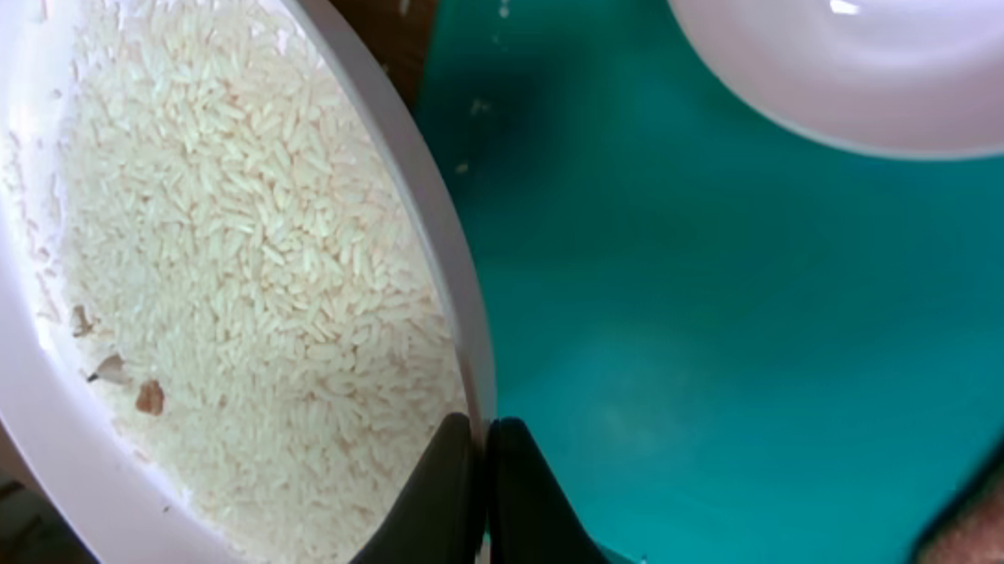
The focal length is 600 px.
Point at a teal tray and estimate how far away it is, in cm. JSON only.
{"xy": [781, 304], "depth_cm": 19.3}
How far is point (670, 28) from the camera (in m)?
0.18
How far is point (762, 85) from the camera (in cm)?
15.7
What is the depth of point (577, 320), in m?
0.22
